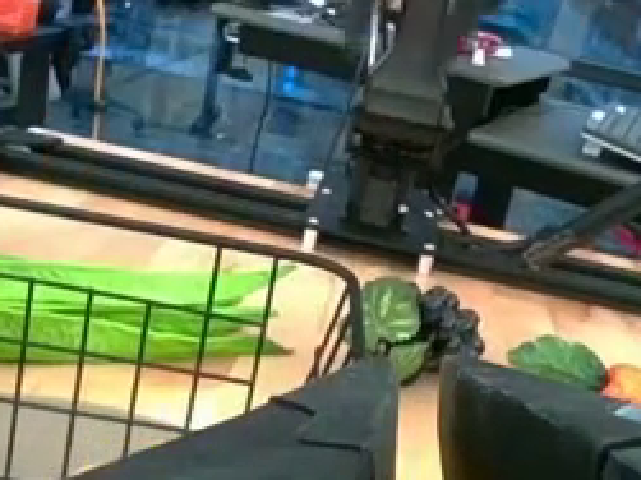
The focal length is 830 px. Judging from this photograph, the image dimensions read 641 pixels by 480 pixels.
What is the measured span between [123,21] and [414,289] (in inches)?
120.90

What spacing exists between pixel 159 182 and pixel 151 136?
8.898ft

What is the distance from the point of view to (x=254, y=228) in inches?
31.80

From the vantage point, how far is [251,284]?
1.881ft

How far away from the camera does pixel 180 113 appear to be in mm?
3439

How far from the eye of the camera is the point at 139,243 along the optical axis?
2.326 ft

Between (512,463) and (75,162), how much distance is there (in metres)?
0.806

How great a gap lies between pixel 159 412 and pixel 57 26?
2.096m

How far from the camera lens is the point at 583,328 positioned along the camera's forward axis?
74.4 centimetres

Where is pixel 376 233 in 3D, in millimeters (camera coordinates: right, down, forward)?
(54, -6, 784)

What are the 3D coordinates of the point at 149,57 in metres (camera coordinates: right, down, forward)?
(-0.691, -0.739, 3.387)

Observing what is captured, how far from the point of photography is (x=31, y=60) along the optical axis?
7.742 ft

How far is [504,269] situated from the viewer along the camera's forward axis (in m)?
0.799

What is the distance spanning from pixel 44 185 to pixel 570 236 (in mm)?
509

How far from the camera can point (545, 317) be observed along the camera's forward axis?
0.745m

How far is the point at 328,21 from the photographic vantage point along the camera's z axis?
1.297 m

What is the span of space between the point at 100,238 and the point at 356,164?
24.3 centimetres

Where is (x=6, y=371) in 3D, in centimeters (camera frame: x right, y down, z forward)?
(-17.9, 7.5, 47.3)
